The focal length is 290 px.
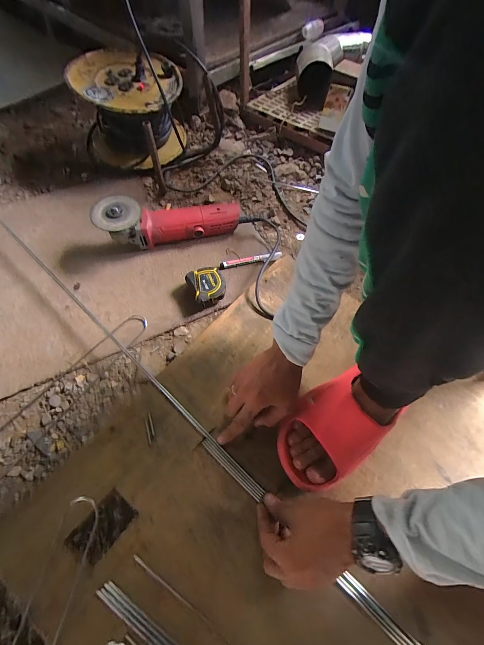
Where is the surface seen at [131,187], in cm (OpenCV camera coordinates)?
(-26.1, -31.9, 69.5)

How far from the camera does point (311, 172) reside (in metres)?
0.79

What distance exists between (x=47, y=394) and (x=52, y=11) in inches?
28.03

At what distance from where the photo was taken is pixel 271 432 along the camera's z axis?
438mm

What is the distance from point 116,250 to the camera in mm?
630

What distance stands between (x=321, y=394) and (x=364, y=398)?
0.191 ft

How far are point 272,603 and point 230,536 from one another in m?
0.09

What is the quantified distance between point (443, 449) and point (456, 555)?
0.847 ft

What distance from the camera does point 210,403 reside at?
459mm

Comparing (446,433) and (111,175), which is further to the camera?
(111,175)

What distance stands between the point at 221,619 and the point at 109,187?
0.80m

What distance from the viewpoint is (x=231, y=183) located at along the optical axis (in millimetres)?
789

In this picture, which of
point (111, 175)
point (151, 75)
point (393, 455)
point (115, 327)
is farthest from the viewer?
point (111, 175)

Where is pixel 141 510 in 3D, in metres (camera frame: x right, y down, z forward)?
(-0.129, 0.243, 0.379)

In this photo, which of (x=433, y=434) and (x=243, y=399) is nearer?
(x=243, y=399)

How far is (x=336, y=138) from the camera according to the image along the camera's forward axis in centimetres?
31.1

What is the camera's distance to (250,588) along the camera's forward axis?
1.193ft

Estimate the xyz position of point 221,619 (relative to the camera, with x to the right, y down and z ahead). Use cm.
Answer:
(-2.5, 35.1, 34.8)

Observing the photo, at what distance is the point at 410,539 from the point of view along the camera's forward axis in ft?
0.88

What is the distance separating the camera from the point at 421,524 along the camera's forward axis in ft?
0.87

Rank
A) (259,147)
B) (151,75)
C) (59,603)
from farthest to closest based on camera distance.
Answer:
(259,147)
(151,75)
(59,603)

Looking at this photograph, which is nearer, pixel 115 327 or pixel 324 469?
pixel 324 469

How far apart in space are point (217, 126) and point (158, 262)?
0.55 m
